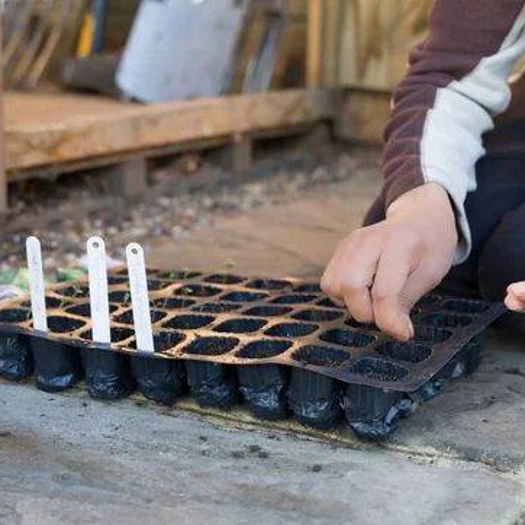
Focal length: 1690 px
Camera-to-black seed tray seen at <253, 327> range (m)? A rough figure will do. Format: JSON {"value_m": 1.5}
